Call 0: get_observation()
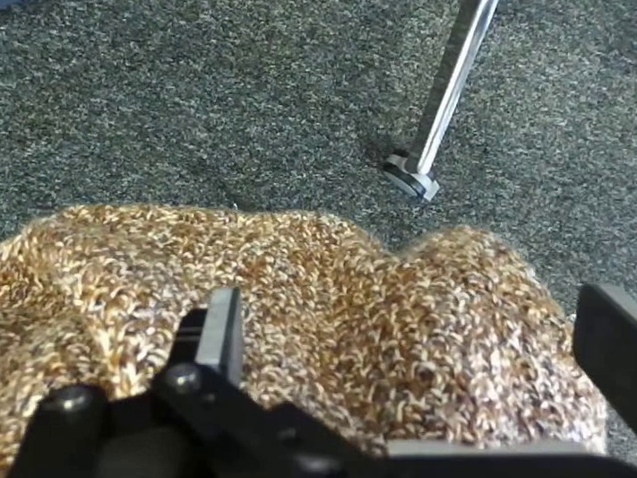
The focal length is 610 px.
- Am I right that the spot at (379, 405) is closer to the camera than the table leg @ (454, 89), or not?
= Yep
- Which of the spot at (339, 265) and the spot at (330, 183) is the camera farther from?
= spot at (330, 183)
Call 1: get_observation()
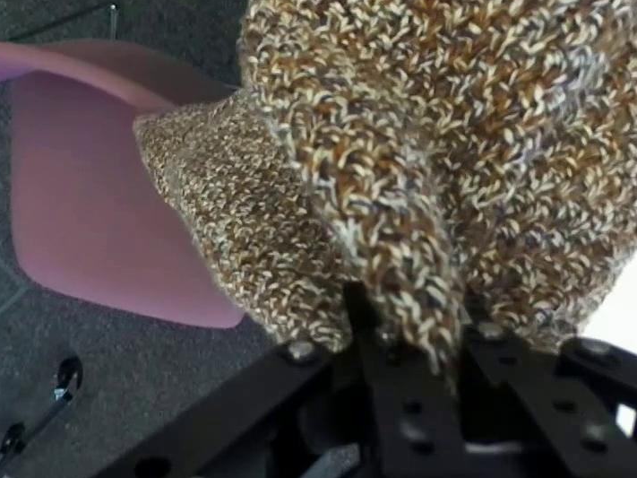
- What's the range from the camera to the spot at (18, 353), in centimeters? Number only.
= 174.6
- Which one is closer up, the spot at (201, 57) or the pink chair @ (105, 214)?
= pink chair @ (105, 214)
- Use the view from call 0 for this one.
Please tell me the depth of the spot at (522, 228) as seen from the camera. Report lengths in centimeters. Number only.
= 103.1
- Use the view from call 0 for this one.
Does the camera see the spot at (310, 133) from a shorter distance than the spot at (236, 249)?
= Nope
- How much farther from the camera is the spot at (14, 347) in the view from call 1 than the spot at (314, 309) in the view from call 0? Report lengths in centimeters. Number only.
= 150.4
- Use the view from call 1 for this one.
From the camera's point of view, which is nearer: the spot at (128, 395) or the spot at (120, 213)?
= spot at (120, 213)
